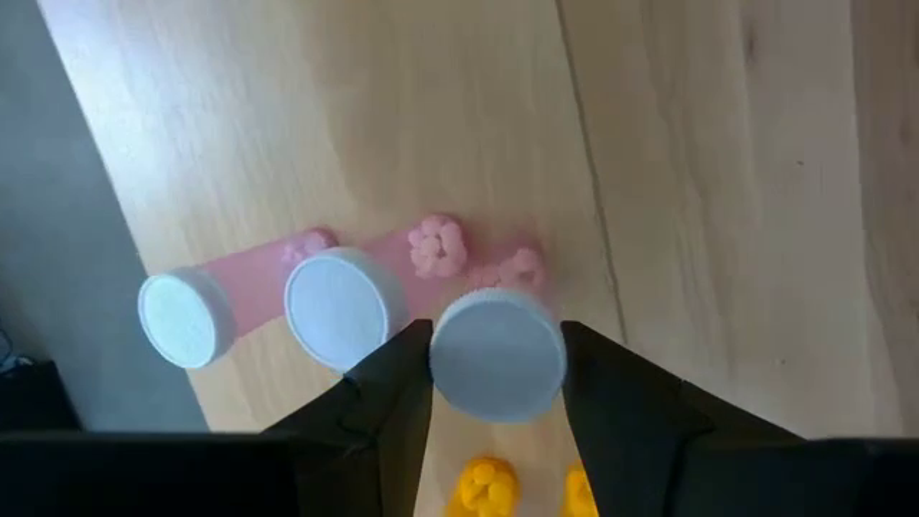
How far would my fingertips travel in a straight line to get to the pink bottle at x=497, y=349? 0.022 m.
